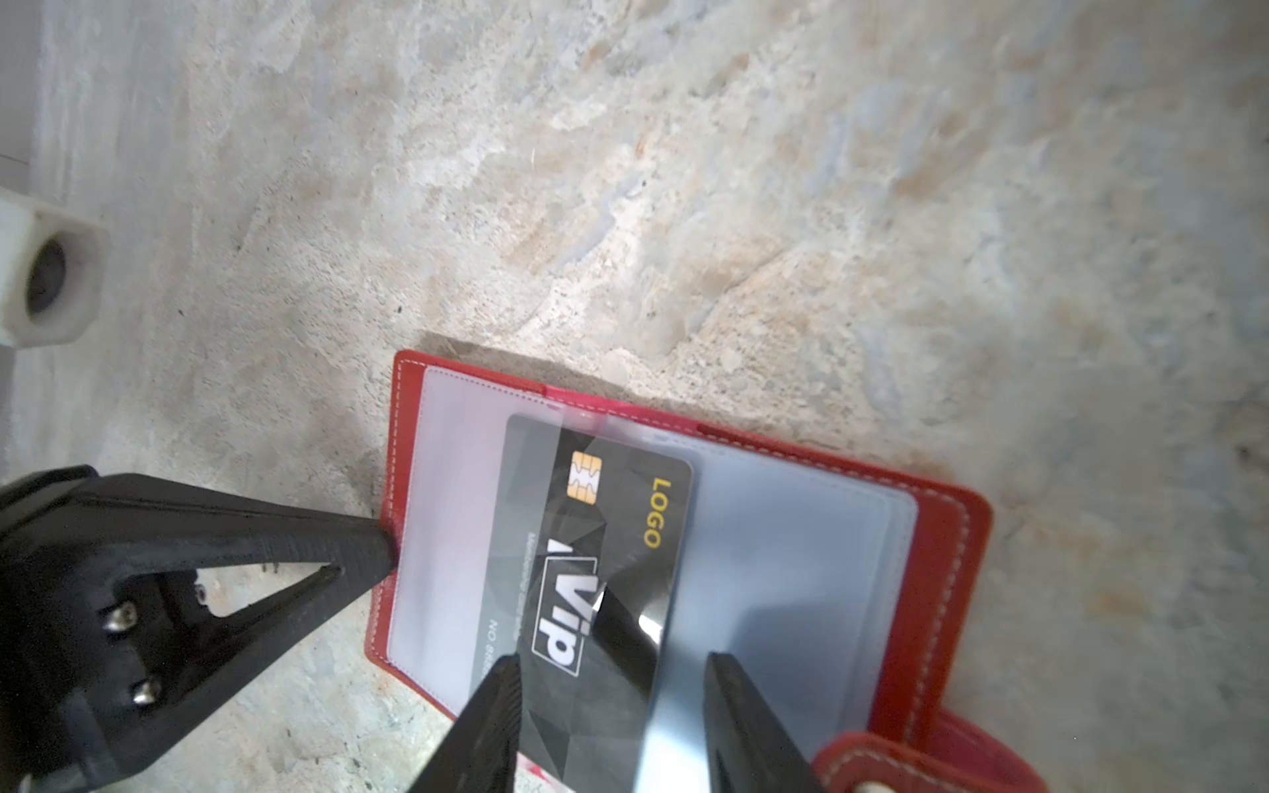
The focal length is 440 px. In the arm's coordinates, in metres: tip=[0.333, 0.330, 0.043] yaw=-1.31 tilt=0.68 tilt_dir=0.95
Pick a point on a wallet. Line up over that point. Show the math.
Wallet: pixel (615, 538)
Spot straight below the gripper: (645, 643)
Error right in the picture ~ -0.008 m
Error up in the picture ~ 0.024 m
Picture right, in the arm's axes = (cos(yaw), sin(yaw)) = (cos(-1.31), sin(-1.31)) = (0.258, -0.966)
Picture up, in the arm's axes = (-sin(yaw), cos(yaw)) = (0.966, 0.258)
Move = error right * picture right + error up * picture up = -0.008 * (0.258, -0.966) + 0.024 * (0.966, 0.258) = (0.021, 0.014) m
New position = tip + move = (0.333, 0.330) + (0.021, 0.014) = (0.354, 0.344) m
Length of the move = sqrt(0.021**2 + 0.014**2) = 0.025 m
Lined up before the move (within 0.02 m)? 0.025 >= 0.02, so no
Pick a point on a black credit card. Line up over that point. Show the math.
Black credit card: pixel (592, 497)
Spot straight below the gripper: (645, 643)
Error right in the picture ~ -0.015 m
Error up in the picture ~ 0.034 m
Picture right, in the arm's axes = (cos(yaw), sin(yaw)) = (cos(-1.31), sin(-1.31)) = (0.258, -0.966)
Picture up, in the arm's axes = (-sin(yaw), cos(yaw)) = (0.966, 0.258)
Move = error right * picture right + error up * picture up = -0.015 * (0.258, -0.966) + 0.034 * (0.966, 0.258) = (0.029, 0.023) m
New position = tip + move = (0.333, 0.330) + (0.029, 0.023) = (0.362, 0.353) m
Length of the move = sqrt(0.029**2 + 0.023**2) = 0.037 m
Lined up before the move (within 0.02 m)? 0.037 >= 0.02, so no
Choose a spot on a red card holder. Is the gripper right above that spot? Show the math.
Red card holder: pixel (954, 513)
Spot straight below the gripper: (645, 643)
Error right in the picture ~ 0.065 m
Error up in the picture ~ 0.033 m
Picture right, in the arm's axes = (cos(yaw), sin(yaw)) = (cos(-1.31), sin(-1.31)) = (0.258, -0.966)
Picture up, in the arm's axes = (-sin(yaw), cos(yaw)) = (0.966, 0.258)
Move = error right * picture right + error up * picture up = 0.065 * (0.258, -0.966) + 0.033 * (0.966, 0.258) = (0.049, -0.054) m
New position = tip + move = (0.333, 0.330) + (0.049, -0.054) = (0.382, 0.276) m
Length of the move = sqrt(0.049**2 + (-0.054)**2) = 0.073 m
Lined up (within 0.02 m)? 0.073 >= 0.02, so no
